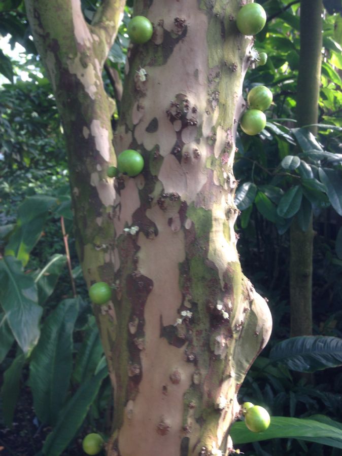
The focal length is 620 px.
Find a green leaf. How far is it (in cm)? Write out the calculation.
Position in the image: (53, 362)
Opposite edges: (42, 421), (65, 300)
Span in the image = √((65 - 42)² + (421 - 300)²) = 123 px
Real span ≈ 17.7 cm
Depth = focal length · real span / span in the image = 620 · 17.7 / 123 = 89.2 cm
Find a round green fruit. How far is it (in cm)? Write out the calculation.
Position in the image: (251, 19)
Opposite edges: (243, 34), (258, 3)
Span in the image = √((258 - 243)² + (34 - 3)²) = 34 px
Real span ≈ 2.6 cm
Depth = focal length · real span / span in the image = 620 · 2.6 / 34 = 47.4 cm
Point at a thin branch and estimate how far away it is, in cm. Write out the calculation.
Position in the image: (68, 256)
Opposite edges: (61, 217), (74, 297)
Span in the image = √((74 - 61)² + (297 - 217)²) = 81 px
Real span ≈ 14.2 cm
Depth = focal length · real span / span in the image = 620 · 14.2 / 81 = 108.7 cm
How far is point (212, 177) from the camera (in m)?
0.47
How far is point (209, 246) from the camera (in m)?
0.47
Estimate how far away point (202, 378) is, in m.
0.47
